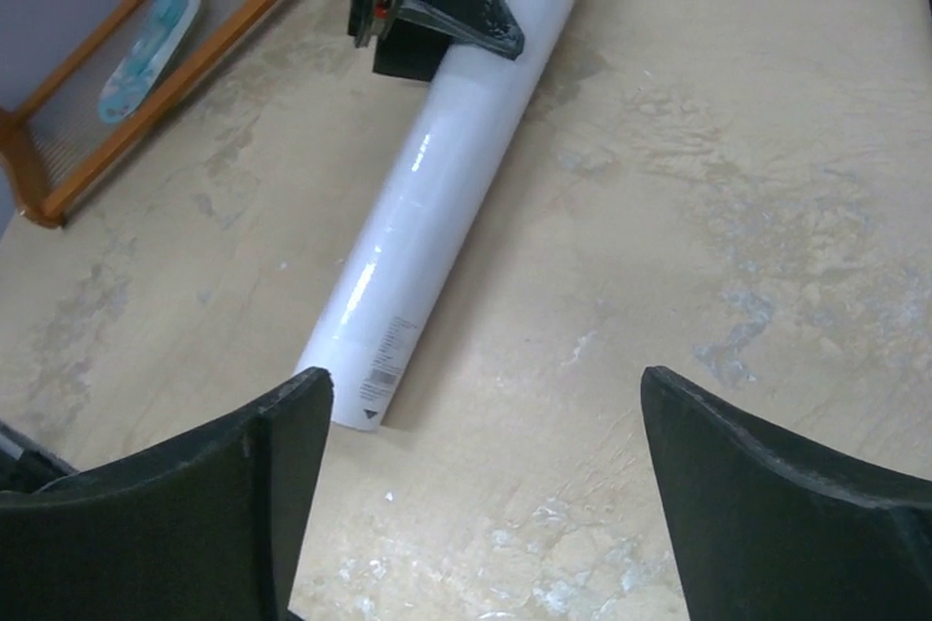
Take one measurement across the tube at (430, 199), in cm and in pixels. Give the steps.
Actual size ~ 6.3 cm
Endpoints: (386, 179), (473, 219)
Size in pixels = sqrt((473 - 386)**2 + (219 - 179)**2) = 96 px
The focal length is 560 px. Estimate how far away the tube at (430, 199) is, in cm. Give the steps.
Depth = focal length * actual size / size in pixels = 560 * 6.3 / 96 = 36.8 cm
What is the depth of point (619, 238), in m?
0.37
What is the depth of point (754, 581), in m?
0.09
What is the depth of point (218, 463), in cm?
8.9
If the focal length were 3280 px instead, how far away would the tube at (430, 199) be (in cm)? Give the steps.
Depth = focal length * actual size / size in pixels = 3280 * 6.3 / 96 = 215.2 cm
